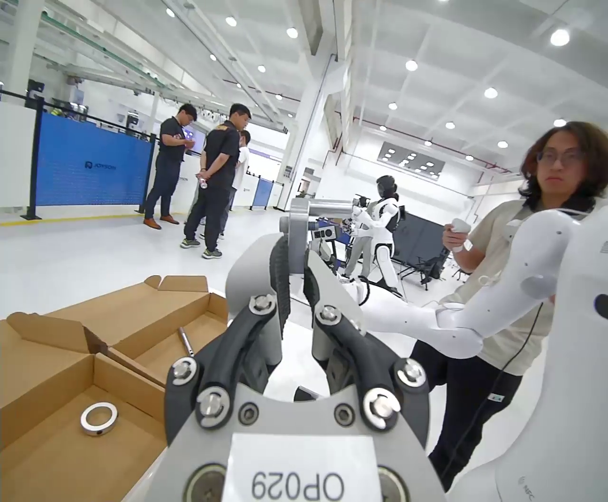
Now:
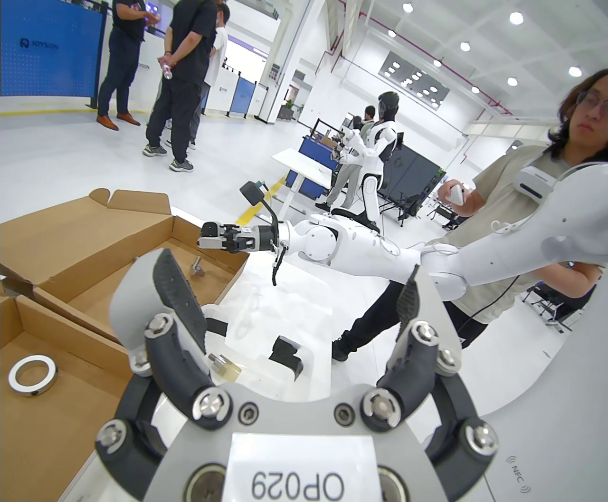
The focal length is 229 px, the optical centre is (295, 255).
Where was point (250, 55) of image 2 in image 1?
[267, 161]
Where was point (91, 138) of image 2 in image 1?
[140, 236]
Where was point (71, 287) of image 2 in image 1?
[132, 351]
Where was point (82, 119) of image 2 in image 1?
[131, 221]
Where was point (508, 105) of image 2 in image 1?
[505, 164]
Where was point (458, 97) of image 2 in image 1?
[454, 167]
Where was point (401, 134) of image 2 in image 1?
[402, 207]
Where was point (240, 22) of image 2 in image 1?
[257, 138]
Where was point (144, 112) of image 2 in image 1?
[183, 214]
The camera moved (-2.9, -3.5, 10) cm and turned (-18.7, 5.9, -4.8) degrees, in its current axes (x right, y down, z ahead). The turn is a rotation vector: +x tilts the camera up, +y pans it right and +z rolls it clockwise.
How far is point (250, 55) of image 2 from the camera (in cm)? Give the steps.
Same point in image 1: (267, 161)
Lens distortion: too large to triangulate
Depth ≈ 470.6 cm
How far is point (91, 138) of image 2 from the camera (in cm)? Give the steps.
Same point in image 1: (140, 236)
Lens distortion: too large to triangulate
Depth ≈ 202.0 cm
